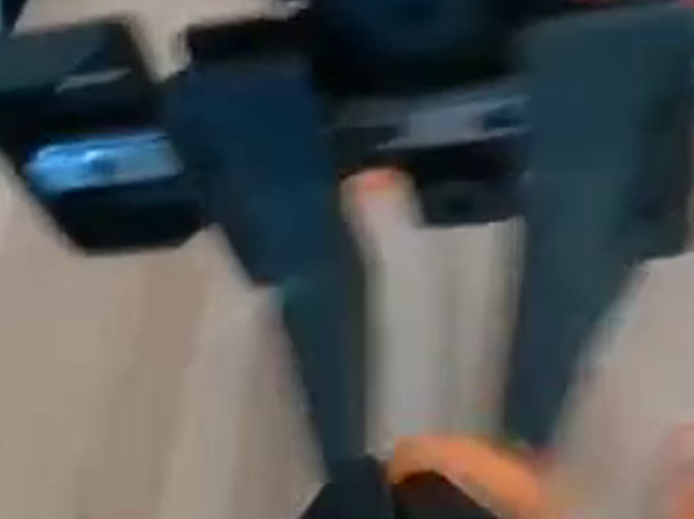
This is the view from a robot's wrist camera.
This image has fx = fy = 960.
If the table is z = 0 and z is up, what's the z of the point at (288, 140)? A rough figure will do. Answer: 6 in
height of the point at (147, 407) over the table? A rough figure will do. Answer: 0 in
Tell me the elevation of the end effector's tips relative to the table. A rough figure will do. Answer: 6 in
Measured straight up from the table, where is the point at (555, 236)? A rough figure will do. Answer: 6 in
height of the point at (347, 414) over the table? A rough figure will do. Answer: 5 in
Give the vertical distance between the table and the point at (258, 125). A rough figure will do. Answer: 6 in
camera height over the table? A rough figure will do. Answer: 10 in
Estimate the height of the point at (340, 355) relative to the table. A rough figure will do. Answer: 5 in
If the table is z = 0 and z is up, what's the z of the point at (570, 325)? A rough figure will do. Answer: 5 in
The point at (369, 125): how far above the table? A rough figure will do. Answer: 6 in
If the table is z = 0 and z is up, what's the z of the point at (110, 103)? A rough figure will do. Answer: 6 in
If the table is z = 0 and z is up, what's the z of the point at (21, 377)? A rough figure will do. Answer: 0 in
